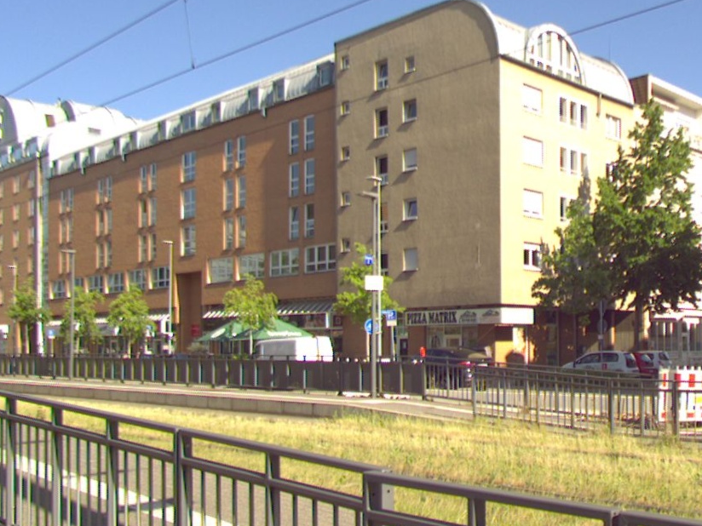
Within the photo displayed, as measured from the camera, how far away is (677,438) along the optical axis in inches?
454

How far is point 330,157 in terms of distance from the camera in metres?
54.4

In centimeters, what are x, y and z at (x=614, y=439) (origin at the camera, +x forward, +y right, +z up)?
(1214, 391, -255)

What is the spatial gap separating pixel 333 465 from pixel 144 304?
63291 mm

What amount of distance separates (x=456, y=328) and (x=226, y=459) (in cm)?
3585

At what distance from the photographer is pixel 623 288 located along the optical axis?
41865 millimetres

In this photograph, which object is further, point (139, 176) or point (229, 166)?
point (139, 176)

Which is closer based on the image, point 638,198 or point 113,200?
point 638,198

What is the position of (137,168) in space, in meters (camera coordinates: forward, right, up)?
(73.67, -17.17, 7.47)

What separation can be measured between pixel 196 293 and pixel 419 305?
87.5ft

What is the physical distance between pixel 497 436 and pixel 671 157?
3461 cm

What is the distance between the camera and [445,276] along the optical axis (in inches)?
1779

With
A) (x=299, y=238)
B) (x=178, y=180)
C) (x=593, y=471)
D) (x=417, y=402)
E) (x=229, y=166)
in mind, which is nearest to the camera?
(x=593, y=471)

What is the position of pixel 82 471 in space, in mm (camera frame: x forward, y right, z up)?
(8269, -2480, -1907)

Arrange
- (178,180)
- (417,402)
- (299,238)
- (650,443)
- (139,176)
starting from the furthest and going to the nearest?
(139,176)
(178,180)
(299,238)
(417,402)
(650,443)

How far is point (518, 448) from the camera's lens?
38.3ft

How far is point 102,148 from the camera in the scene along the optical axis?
8026 centimetres

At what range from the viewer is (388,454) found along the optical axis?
444 inches

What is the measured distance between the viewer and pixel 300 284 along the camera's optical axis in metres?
56.0

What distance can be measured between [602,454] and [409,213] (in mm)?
37897

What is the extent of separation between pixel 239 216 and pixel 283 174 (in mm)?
5521

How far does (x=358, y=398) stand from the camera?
20.3 metres

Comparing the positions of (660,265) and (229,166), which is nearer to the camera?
(660,265)
